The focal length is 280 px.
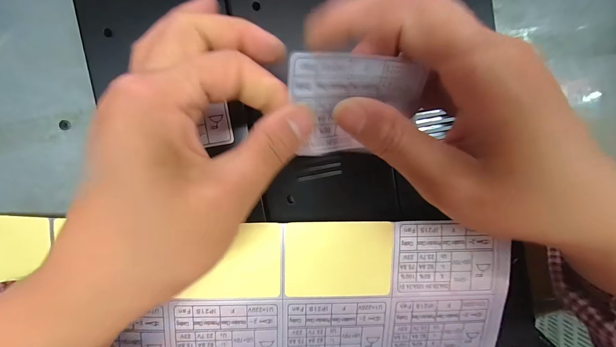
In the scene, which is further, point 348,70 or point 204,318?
point 204,318

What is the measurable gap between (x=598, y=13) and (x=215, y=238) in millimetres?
356

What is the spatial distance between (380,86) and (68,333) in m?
0.166

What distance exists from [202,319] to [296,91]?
154 mm

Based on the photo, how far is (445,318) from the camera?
19.3 centimetres

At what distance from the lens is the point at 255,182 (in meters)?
0.112

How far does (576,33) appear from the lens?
23.7 cm

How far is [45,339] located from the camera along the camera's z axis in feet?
0.324

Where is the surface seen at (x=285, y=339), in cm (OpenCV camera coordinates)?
(-1.5, 11.1, 18.6)

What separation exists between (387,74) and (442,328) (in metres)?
0.176

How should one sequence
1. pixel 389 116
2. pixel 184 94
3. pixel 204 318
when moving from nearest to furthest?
pixel 184 94 → pixel 389 116 → pixel 204 318

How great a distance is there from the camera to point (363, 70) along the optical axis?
136 mm

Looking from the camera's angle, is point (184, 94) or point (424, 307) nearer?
point (184, 94)

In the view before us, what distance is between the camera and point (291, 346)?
0.188 metres

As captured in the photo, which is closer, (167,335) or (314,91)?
(314,91)

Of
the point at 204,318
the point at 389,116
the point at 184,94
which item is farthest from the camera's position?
the point at 204,318

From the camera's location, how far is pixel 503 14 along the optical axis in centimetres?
22.8

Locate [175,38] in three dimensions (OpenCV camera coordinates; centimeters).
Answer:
(-5.8, -5.9, 12.2)

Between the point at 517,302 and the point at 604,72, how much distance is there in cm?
21.1

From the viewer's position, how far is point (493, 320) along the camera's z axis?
0.196 metres

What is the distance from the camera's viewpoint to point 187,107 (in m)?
0.104

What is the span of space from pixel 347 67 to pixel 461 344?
208mm

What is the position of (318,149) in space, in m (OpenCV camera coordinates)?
(0.006, -0.013, 0.148)
